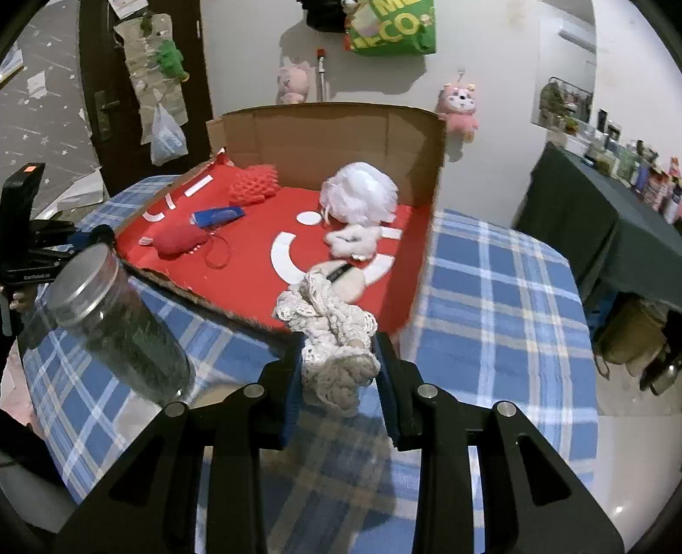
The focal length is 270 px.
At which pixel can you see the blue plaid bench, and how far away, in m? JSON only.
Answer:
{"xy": [491, 291], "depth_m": 0.243}

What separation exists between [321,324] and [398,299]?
0.122 meters

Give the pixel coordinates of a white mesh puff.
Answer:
[360, 193]

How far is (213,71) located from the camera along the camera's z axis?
1.114 m

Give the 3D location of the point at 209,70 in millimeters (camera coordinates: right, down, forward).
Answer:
(-809, -1268, 1113)

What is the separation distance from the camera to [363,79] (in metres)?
0.951

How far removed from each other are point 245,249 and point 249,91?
1382 millimetres

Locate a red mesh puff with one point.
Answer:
[254,185]

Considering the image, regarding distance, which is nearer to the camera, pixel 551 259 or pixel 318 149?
pixel 551 259

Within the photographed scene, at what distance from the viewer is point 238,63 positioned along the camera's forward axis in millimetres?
1046

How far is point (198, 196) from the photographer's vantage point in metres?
0.358

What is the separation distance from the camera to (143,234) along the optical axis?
0.953ft

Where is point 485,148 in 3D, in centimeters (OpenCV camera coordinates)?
(64.2, -56.2, 95.1)

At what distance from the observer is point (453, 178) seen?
1.116 m

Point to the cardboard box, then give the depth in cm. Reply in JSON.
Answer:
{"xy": [332, 131], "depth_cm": 32.7}

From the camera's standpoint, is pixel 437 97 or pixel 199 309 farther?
pixel 437 97

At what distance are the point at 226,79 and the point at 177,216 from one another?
4.643ft

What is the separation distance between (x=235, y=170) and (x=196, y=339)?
31.8 centimetres

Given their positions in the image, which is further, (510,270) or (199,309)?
(510,270)

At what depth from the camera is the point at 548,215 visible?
2.478 ft

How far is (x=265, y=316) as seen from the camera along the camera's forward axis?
0.743 feet

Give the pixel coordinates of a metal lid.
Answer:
[83, 281]
